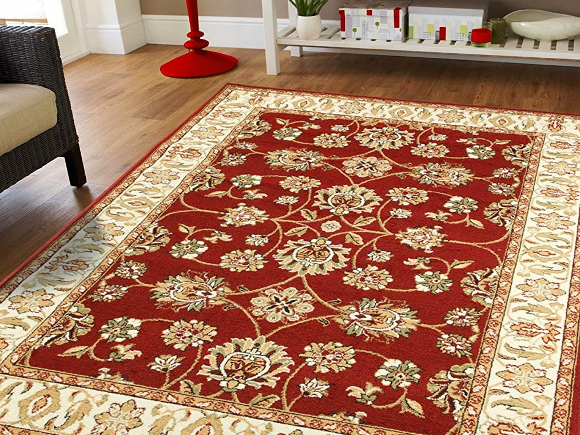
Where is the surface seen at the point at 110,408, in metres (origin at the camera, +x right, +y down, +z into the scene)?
(-0.42, 0.45, 1.73)

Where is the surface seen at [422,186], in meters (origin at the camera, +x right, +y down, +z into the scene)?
(0.49, -0.11, 2.67)

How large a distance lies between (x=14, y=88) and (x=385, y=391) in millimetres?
1671

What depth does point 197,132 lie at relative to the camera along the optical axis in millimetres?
3232

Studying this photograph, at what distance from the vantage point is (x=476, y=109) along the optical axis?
3313 mm

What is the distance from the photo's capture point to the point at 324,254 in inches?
90.1

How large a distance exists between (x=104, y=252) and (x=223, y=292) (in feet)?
1.57

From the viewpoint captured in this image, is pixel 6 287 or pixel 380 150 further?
pixel 380 150

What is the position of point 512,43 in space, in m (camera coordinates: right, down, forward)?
(1.09, -0.85, 3.56)

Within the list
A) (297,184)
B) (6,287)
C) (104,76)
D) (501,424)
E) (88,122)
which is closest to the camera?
(501,424)

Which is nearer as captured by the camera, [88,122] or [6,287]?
[6,287]

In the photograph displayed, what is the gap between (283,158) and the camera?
115 inches

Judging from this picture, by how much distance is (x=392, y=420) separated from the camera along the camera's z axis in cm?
165

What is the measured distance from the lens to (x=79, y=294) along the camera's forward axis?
2.17m

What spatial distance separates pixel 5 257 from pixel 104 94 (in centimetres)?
163

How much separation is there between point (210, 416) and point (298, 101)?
2.10 metres

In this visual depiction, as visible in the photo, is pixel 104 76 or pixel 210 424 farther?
pixel 104 76

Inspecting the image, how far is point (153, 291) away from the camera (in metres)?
2.16

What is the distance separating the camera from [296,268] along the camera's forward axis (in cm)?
223

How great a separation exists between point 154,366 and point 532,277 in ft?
3.60

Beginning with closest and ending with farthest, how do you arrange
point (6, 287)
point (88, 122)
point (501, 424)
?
point (501, 424), point (6, 287), point (88, 122)

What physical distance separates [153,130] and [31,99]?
86 cm

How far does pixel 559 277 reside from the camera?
2103mm
